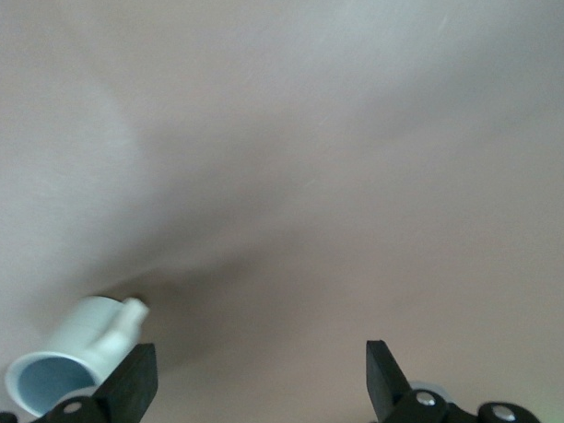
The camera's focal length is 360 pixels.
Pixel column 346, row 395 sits 45.9 cm from the camera.
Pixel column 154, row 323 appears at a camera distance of 41.7 cm.
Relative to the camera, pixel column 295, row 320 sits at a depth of 42.1 cm.
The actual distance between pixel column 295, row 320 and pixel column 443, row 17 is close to 34.4 cm.
